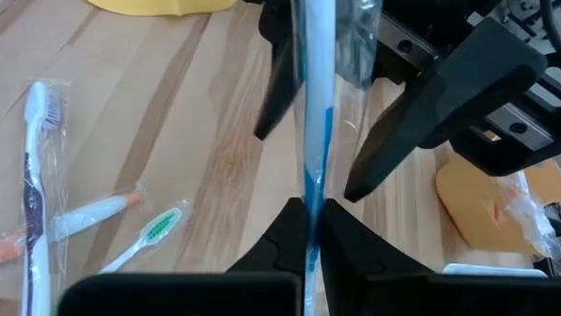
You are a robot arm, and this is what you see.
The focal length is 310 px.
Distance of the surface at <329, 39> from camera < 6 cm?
no
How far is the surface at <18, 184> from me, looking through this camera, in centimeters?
19.2 cm
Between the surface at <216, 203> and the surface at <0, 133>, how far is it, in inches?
5.9 in
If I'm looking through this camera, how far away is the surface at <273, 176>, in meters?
0.291 m
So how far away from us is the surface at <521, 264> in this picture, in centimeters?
46.4 cm
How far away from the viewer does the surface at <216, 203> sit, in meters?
0.253 m
